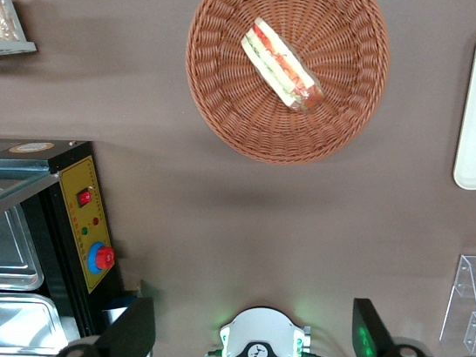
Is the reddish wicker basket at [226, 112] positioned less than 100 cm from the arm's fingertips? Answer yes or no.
yes
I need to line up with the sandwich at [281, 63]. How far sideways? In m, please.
right: 0.014 m
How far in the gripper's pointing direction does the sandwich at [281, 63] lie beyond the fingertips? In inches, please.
about 12.4 in
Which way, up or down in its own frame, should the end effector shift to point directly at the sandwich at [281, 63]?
up
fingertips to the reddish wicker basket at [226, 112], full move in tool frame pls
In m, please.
left: 0.075 m; up: 0.120 m; forward: 0.409 m
